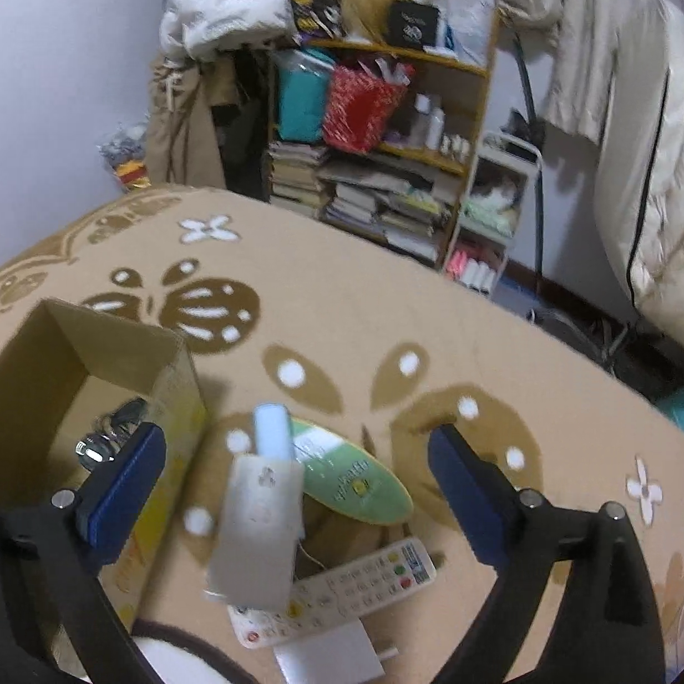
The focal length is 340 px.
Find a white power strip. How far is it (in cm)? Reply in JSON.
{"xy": [258, 523], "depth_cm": 18.6}
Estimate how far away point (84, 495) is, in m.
0.065
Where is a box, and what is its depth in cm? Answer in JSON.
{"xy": [20, 385], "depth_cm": 20.6}
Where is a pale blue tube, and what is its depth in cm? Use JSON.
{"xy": [271, 429], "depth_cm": 25.3}
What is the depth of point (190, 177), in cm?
116.0
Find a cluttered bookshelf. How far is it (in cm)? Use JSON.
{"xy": [375, 145], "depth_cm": 90.2}
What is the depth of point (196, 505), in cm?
23.6
